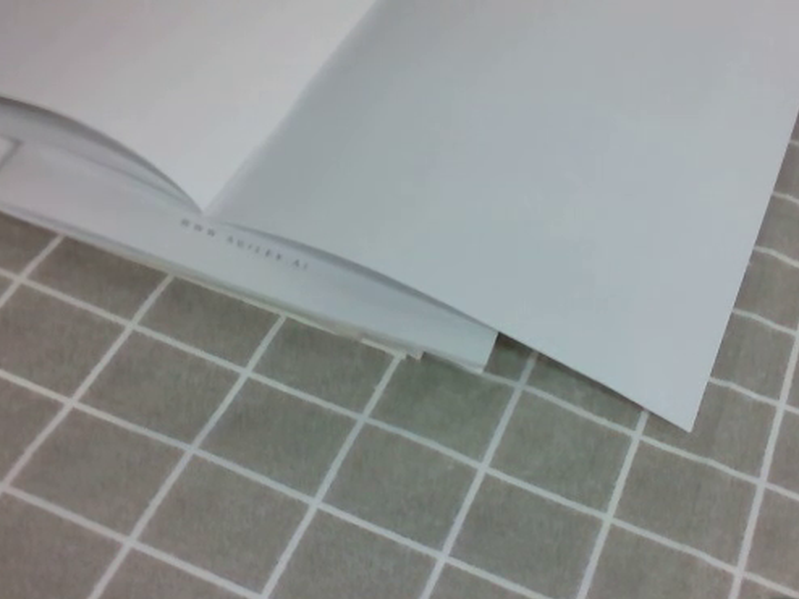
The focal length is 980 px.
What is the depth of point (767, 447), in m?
0.377
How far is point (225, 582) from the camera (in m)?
0.324
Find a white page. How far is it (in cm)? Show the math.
Location: (557, 165)
Edge pixels: (352, 37), (759, 221)
Size in pixels = sqrt((759 - 352)^2 + (221 - 37)^2) = 447 px
Actual size: about 20.3 cm
Depth = focal length * actual size / size in pixels = 980 * 20.3 / 447 = 44.5 cm
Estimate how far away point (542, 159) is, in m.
0.416
